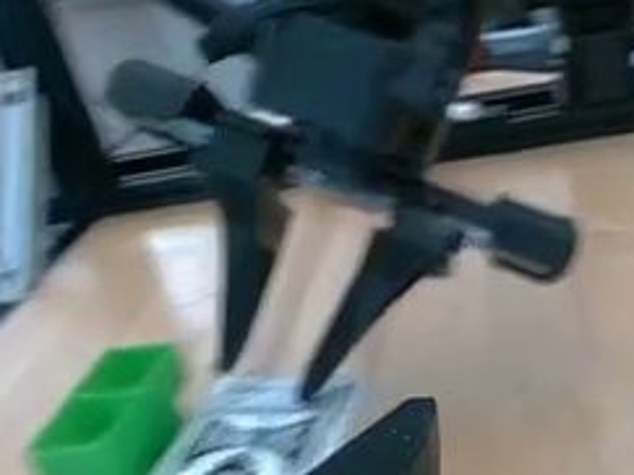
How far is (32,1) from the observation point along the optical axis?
1.849 feet

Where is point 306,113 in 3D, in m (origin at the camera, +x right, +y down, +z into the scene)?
(-0.002, -0.039, 0.277)

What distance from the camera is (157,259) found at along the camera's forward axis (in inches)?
20.87

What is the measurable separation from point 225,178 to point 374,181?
5.3 cm

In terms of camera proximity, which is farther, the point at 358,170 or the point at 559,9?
the point at 559,9

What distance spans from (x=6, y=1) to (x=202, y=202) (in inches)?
6.47

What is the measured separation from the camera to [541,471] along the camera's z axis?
0.913ft

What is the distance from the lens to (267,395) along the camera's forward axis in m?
0.33

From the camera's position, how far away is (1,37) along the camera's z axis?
56.8 centimetres

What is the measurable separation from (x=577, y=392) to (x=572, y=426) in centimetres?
2.1

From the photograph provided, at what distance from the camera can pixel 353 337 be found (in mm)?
318

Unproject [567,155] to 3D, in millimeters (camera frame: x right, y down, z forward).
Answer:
(157, -52, 511)

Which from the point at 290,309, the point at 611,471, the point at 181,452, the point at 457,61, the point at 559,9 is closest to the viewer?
the point at 611,471

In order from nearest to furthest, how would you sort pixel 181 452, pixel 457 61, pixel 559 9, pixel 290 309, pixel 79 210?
pixel 457 61, pixel 181 452, pixel 290 309, pixel 559 9, pixel 79 210

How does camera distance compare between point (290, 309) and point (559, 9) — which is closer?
point (290, 309)

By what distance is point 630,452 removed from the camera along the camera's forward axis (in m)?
0.27

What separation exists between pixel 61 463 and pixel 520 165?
320 mm

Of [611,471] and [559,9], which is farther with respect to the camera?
[559,9]

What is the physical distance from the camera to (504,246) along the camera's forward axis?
0.30m

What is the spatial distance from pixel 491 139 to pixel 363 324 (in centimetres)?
25.6

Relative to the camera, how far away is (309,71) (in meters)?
0.28

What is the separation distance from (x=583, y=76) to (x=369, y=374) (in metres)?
0.27

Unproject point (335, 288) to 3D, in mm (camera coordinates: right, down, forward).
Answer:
(11, 26, 436)
